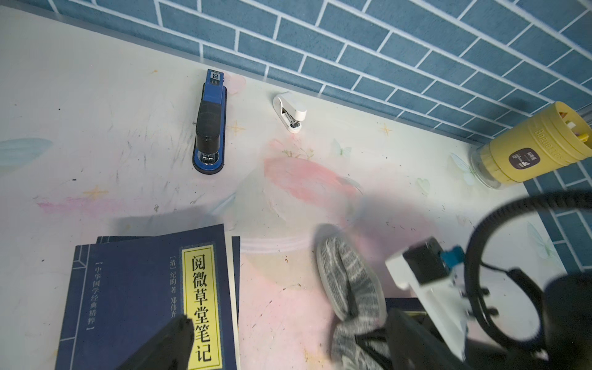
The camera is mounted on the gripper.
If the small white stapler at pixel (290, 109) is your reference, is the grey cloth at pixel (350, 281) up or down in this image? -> down
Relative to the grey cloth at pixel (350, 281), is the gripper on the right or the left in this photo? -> left
